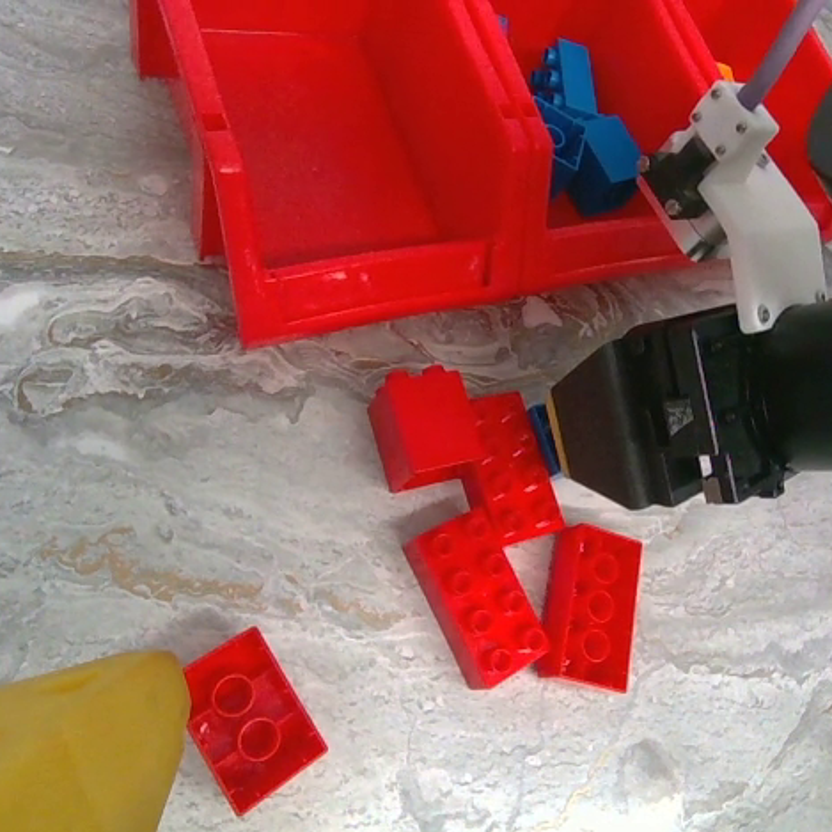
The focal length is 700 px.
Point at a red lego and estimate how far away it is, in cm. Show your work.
Pixel: (254, 735)
Opposite edges: (207, 655), (283, 783)
Span in the image = √((283 - 207)² + (783 - 655)²) = 149 px
Actual span ≈ 4.7 cm
Depth = focal length × actual span / span in the image = 700 × 4.7 / 149 = 22.1 cm
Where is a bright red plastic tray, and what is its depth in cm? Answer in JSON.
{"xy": [373, 146], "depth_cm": 33.8}
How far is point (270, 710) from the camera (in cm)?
22.4
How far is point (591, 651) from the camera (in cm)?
28.2
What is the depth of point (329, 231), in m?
0.313
